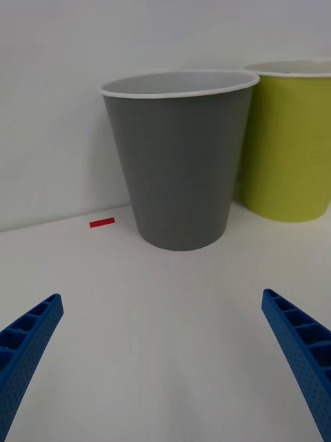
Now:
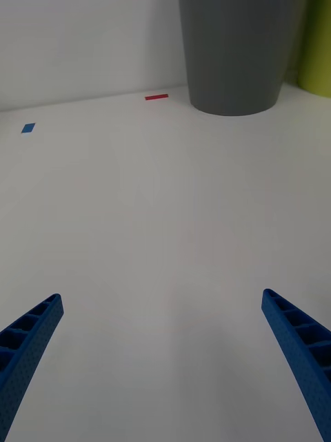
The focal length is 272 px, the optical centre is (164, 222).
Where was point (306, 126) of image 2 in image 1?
[260, 264]
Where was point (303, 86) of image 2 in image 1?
[248, 205]
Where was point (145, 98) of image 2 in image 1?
[90, 224]
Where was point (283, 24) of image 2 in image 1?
[223, 174]
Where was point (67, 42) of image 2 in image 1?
out of view
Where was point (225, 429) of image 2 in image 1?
out of view
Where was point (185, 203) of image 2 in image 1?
[138, 419]
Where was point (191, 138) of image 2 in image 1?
[141, 289]
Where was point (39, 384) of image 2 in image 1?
out of view
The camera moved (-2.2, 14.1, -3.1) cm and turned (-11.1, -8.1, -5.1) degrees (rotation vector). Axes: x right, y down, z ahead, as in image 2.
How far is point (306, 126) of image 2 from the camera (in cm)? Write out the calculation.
Match in image 1: (260, 264)
Lens distortion: small
With the camera's turn undone = (260, 264) rotated by (11.1, 8.1, 5.1) degrees = (302, 222)
Disparity in y = 222 - 126 = 96 px
Pixels from centre = 222 - 222 = 0 px
Depth = (focal length * move down - pixels from centre * move ahead) / disparity = (272 * 14.1 - 0 * (-3.1)) / 96 = (3835.2 - 0) / 96 = 3835.2 / 96 = 39.9 cm
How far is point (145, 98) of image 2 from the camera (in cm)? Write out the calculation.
Match in image 1: (90, 224)
Lens distortion: small
With the camera's turn undone = (90, 224) rotated by (11.1, 8.1, 5.1) degrees = (132, 166)
Disparity in y = 166 - 98 = 68 px
Pixels from centre = 166 - 222 = -56 px
Depth = (focal length * move down - pixels from centre * move ahead) / disparity = (272 * 14.1 - (-56) * (-3.1)) / 68 = (3835.2 - 173.6) / 68 = 3661.6 / 68 = 53.8 cm
